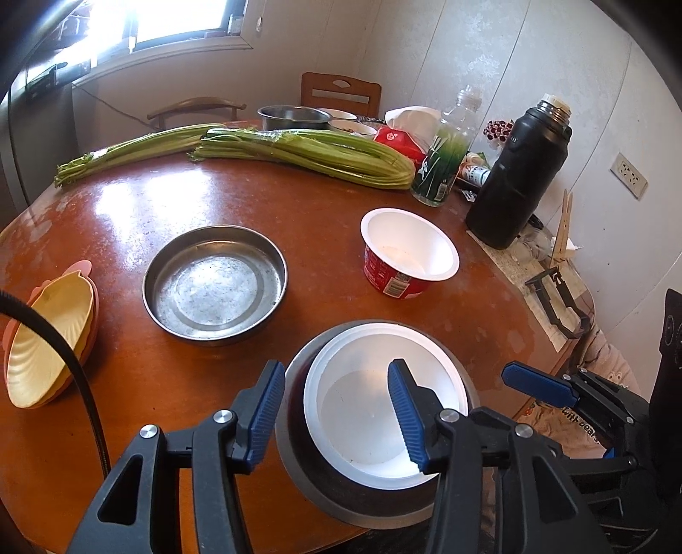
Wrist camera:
[request] Out of the point at <500, 476> and the nested bowls near <384, 417>, which one is the farther away?
[reply] nested bowls near <384, 417>
[request] Is the point at <187, 128> set back farther from the camera than the point at <377, 374>? Return a boolean.
[reply] true
[request] Give me the range from the camera to the point at <517, 369>. Answer in meters. Number only.
[reply] 0.139
[request] If I'm looking through this camera, how far away is the point at <176, 346>? Answer in meters. Number only.
[reply] 0.184
[request] The point at <113, 314> is how far from the camera? Answer in meters. Number only.
[reply] 0.181
[request] What is the depth value of the point at <432, 454>? Answer in meters. Number only.
[reply] 0.064
